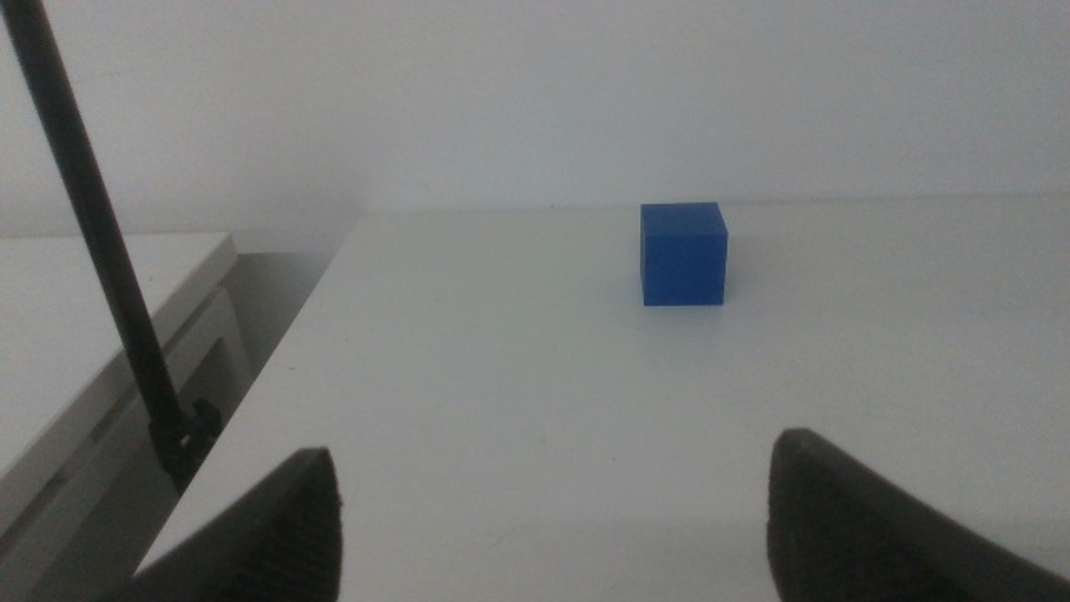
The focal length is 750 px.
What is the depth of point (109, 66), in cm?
59.5
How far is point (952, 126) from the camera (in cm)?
57.3
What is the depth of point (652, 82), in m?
0.572
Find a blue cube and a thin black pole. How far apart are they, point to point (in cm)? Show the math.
Blue cube: at (681, 226), depth ≈ 45.9 cm
Thin black pole: at (84, 194), depth ≈ 39.2 cm
Gap in the image plane ≈ 32.1 cm
Depth gap = 45.9 − 39.2 = 6.7 cm
Straight-line distance = √(gap in the image plane² + depth gap²) = √(32.1² + 6.7²) = 32.8 cm
